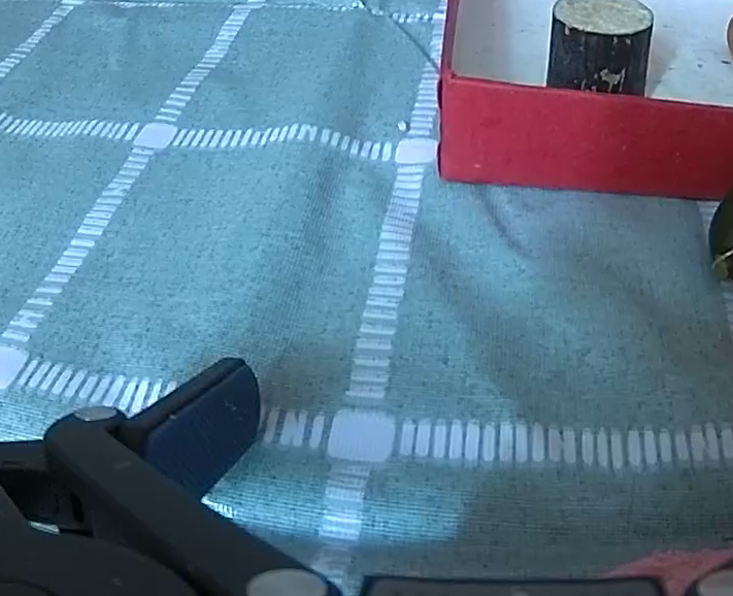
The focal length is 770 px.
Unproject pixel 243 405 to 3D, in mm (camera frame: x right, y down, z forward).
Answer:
(-24, 21, 144)

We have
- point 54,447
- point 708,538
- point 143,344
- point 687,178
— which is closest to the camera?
point 54,447

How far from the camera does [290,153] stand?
0.776 ft

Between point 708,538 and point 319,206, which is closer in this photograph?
point 708,538

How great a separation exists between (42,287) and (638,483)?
0.15 meters

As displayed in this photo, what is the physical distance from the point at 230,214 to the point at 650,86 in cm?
15.7

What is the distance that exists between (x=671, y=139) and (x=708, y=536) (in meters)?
0.11

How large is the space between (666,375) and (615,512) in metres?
0.04

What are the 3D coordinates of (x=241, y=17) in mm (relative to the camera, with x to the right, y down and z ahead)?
(-57, -117, 312)

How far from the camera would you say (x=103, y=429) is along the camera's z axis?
0.332 ft

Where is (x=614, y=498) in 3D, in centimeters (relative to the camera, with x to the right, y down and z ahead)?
(4.8, 4.1, 14.4)

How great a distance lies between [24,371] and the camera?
171mm

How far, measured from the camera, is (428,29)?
11.81 inches

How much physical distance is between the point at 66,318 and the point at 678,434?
0.483ft

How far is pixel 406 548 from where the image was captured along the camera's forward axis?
0.461 ft

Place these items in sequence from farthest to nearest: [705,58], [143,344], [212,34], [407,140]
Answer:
[212,34], [705,58], [407,140], [143,344]

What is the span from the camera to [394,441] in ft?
0.52

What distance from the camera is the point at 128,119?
0.26 meters

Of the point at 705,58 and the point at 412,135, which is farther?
the point at 705,58

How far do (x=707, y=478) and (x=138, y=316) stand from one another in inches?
5.37

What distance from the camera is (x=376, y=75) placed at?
10.72 inches

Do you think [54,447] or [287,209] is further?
[287,209]

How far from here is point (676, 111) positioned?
0.19 m
